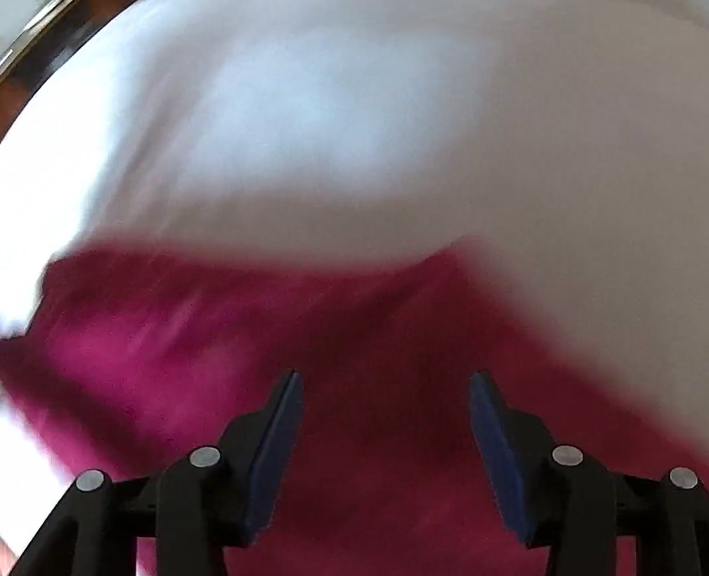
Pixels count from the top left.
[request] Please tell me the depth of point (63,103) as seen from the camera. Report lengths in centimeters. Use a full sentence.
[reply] Measured from the camera, point (63,103) is 46.7 centimeters away.
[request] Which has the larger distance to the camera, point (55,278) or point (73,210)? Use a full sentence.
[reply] Of point (55,278) and point (73,210), the one with the larger depth is point (73,210).
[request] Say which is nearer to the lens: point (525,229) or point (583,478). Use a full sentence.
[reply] Between point (525,229) and point (583,478), the one that comes first in depth is point (583,478).
